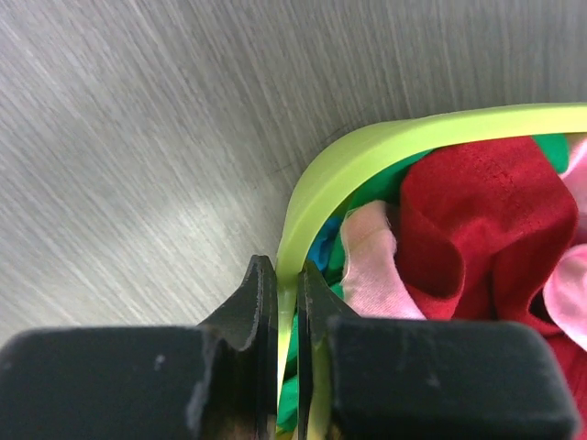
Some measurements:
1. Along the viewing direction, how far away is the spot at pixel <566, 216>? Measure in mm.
157 mm
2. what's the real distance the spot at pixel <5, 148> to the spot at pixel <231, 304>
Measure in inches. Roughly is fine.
6 in
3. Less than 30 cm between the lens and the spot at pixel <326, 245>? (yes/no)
yes
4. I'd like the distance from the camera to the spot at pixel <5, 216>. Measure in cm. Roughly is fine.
18 cm
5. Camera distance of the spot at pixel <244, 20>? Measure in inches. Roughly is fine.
6 in
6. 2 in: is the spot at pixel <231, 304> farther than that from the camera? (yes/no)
yes
